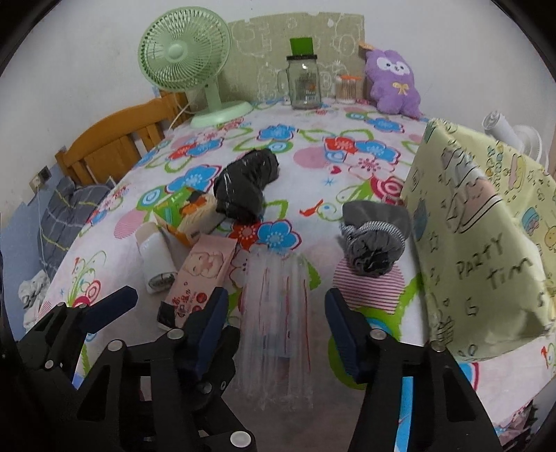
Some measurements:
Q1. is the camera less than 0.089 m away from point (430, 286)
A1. No.

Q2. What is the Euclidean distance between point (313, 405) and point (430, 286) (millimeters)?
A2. 109 mm.

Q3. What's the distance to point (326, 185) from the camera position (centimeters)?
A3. 23.1 cm.

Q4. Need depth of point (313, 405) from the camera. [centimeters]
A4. 9.9 cm.

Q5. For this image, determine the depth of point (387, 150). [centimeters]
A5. 27.5 cm.

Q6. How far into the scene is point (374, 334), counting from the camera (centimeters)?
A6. 7.3 cm.

